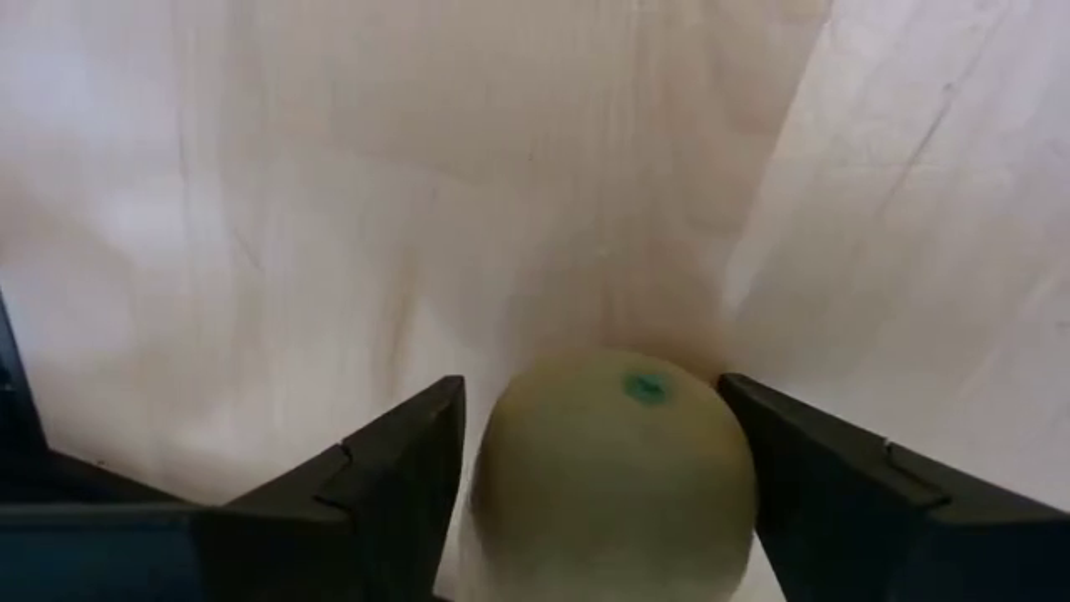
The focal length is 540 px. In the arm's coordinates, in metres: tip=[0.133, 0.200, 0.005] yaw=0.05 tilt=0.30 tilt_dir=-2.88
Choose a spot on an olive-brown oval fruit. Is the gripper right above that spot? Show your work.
Olive-brown oval fruit: at (611, 477)
Where the gripper would land: (589, 396)
Gap right in the image ≈ 0.009 m
Gap up in the image ≈ 0.007 m (as if seen from straight overhead; perspective puts the point's pixel below the landing spot)
Image right, in the arm's axes = (cos(yaw), sin(yaw)) = (cos(0.05), sin(0.05)) = (0.999, 0.050)
Image up, in the arm's axes = (-sin(yaw), cos(yaw)) = (-0.050, 0.999)
Move = gap right × image right + gap up × image up = 0.009 × (0.999, 0.050) + 0.007 × (-0.050, 0.999) = (0.009, 0.007) m
Goal = tip + move = (0.133, 0.200) + (0.009, 0.007) = (0.142, 0.207) m
Length of the move = √(0.009² + 0.007²) = 0.011 m
Lined up (within 0.02 m)? 0.011 < 0.02, so yes
